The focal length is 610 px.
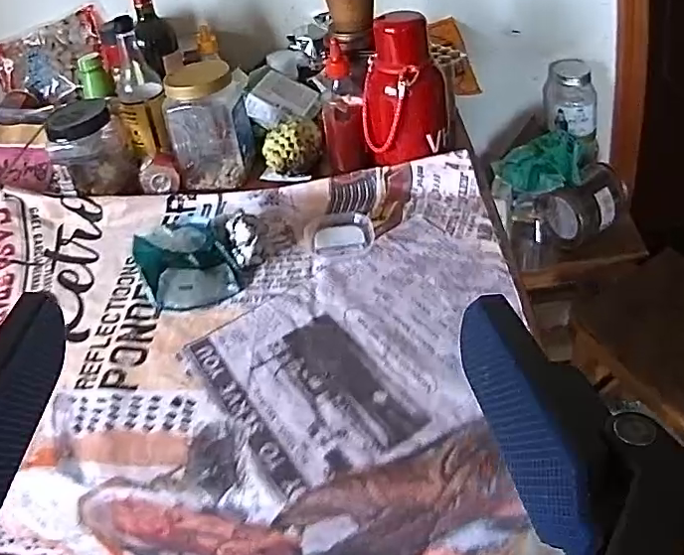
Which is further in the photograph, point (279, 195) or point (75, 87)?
point (75, 87)

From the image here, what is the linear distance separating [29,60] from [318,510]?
0.908 meters

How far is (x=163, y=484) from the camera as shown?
0.458 metres

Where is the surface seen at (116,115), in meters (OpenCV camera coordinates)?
(-0.304, -0.214, 0.767)

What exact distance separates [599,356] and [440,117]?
1.430ft

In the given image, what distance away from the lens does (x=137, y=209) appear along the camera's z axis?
2.449ft

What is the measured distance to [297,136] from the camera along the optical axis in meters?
0.760

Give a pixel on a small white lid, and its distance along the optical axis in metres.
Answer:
(343, 234), 0.676 metres

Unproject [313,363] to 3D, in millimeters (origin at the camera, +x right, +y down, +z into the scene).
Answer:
(-24, 77, 540)

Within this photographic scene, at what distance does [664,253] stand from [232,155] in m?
0.718

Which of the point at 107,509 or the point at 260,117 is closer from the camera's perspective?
the point at 107,509

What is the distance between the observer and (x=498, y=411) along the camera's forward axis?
0.360ft

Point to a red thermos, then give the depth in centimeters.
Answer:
(406,87), 65.3 centimeters

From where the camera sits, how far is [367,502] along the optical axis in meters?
0.439

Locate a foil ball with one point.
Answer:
[244,236]

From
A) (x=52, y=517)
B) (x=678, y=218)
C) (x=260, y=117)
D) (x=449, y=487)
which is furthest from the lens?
(x=678, y=218)

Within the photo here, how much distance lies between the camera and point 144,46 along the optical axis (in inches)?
30.35

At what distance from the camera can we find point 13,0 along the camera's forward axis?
88.1 centimetres

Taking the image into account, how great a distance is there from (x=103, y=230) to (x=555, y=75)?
770 mm

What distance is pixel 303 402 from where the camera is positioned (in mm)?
509

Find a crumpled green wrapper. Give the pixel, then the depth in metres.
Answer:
(192, 261), 0.623 metres
